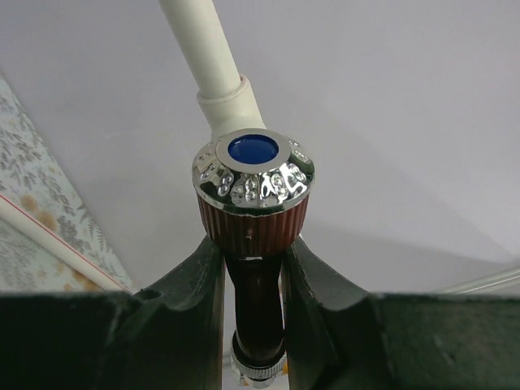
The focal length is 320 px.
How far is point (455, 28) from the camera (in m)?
0.550
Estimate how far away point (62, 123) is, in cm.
58.0
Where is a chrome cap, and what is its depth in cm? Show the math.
Location: (255, 172)
Edge pixels: (192, 172), (314, 172)
Size in pixels = 314 - 192 = 122 px
Actual size: about 4.0 cm
Depth = focal length * actual size / size in pixels = 320 * 4.0 / 122 = 10.5 cm
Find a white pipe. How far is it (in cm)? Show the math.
Location: (226, 97)
Edge pixels: (192, 72), (232, 56)
Size in pixels = sqrt((232 - 192)^2 + (72 - 56)^2) = 43 px
Actual size: about 2.2 cm
Depth = focal length * actual size / size in pixels = 320 * 2.2 / 43 = 16.4 cm
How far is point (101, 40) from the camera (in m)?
0.531
